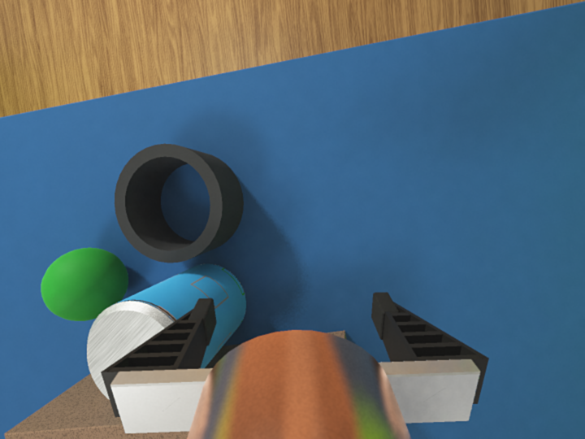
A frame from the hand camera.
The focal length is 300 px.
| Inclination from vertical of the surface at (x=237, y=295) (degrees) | 0 |
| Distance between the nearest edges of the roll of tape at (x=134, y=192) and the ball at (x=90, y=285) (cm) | 4 |
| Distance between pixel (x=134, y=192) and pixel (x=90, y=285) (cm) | 9 |
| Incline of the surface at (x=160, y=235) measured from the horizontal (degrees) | 90 |
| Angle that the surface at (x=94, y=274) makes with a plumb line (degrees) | 28 |
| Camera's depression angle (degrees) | 78 |
